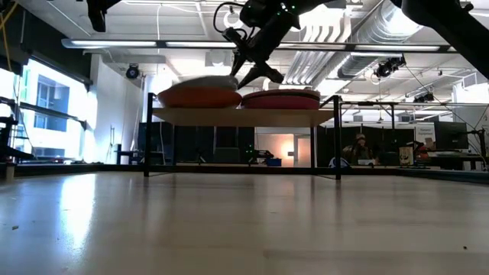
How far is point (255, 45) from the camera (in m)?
0.58
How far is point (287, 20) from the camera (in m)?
0.58
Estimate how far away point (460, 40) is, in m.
0.42
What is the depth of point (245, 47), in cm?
58.1
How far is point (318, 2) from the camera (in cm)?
57.4
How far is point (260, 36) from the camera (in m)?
0.59
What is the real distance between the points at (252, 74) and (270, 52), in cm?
6.7
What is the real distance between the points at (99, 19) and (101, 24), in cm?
1.0
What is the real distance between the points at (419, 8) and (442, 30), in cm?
5.8
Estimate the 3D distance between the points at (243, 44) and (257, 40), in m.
0.04
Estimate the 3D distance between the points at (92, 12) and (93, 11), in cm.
1.5
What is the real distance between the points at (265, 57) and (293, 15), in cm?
11.3
